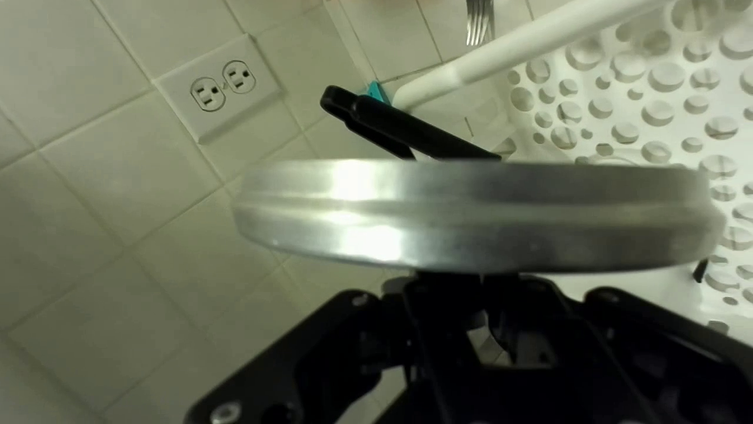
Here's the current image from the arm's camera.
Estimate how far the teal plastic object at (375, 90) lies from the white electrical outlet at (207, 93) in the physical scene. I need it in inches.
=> 8
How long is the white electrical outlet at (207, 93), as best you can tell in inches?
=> 4
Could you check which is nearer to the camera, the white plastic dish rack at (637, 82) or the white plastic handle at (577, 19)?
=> white plastic handle
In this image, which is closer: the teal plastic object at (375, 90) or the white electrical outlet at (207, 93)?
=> white electrical outlet
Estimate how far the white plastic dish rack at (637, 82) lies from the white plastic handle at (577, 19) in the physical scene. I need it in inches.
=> 5
